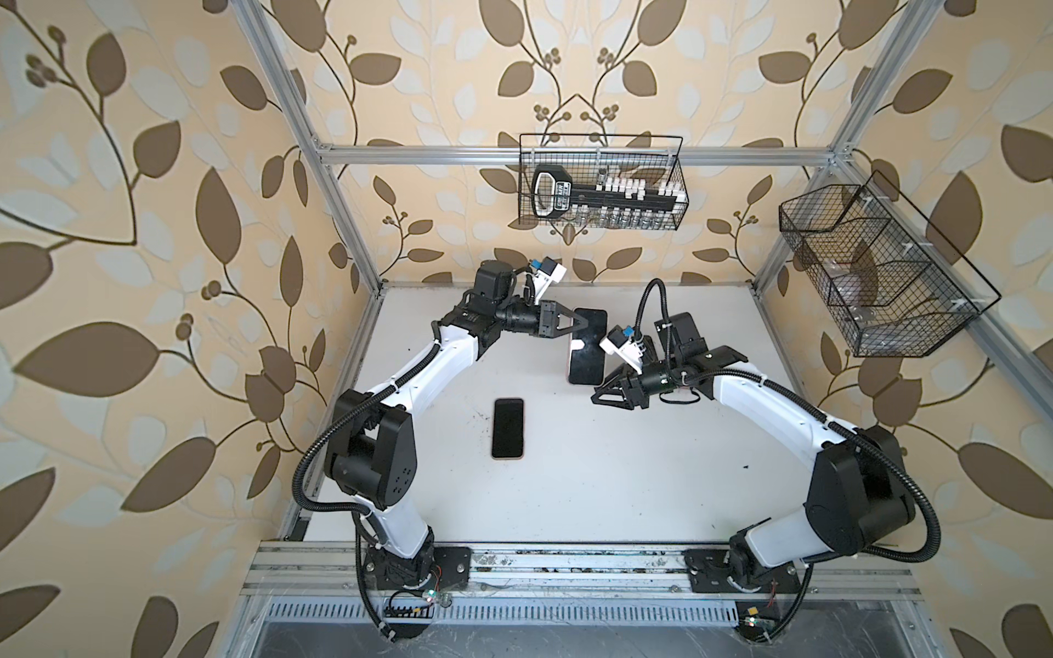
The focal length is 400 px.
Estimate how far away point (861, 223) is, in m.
0.826
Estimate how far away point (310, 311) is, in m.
0.945
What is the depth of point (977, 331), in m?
0.609
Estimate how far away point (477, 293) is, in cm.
67.1
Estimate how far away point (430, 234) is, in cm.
112.5
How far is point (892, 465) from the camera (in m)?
0.414
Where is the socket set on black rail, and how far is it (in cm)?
(604, 203), 87.8 cm
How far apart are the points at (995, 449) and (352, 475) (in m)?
0.922
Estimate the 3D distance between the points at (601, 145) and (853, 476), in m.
0.787
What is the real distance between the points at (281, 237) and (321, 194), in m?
0.203
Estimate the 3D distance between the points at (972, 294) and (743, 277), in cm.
62.0
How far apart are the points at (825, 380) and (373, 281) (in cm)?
125.8
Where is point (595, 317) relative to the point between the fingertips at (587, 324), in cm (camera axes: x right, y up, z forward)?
1.6, 1.3, 0.6
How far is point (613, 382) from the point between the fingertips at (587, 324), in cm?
11.7
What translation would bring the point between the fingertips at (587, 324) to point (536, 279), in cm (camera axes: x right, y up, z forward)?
-9.6, 8.2, -1.4
